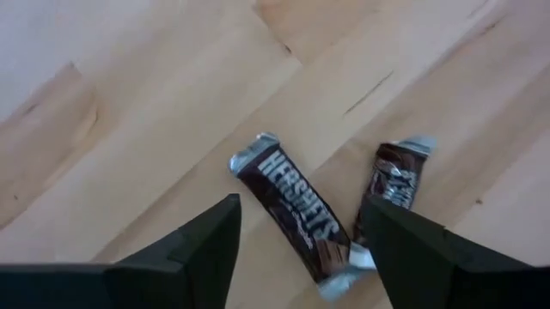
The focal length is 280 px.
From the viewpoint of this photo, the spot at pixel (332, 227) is 5.5 in away.
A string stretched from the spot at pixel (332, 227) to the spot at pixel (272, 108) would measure 2.7 in.
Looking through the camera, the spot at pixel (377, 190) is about 5.6 in away.
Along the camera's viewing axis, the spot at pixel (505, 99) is 6.0 in out.
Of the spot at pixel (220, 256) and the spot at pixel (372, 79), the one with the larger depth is the spot at pixel (372, 79).
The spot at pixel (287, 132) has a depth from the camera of 5.9 in.
